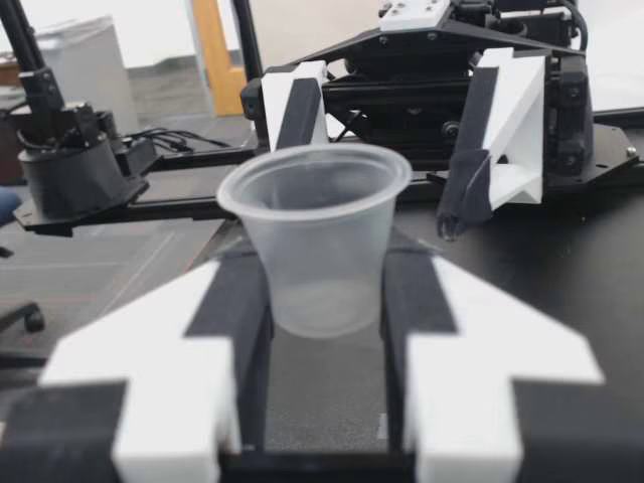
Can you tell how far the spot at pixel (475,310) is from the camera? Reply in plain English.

Its depth is about 7.8 centimetres.

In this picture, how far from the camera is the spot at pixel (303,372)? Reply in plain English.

41.4 centimetres, roughly.

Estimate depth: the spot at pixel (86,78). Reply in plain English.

Around 305.7 centimetres.

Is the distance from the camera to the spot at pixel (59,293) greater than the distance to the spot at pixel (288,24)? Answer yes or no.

Yes

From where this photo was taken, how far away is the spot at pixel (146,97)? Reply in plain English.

Looks like 449.6 centimetres.

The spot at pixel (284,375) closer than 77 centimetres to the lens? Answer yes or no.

Yes

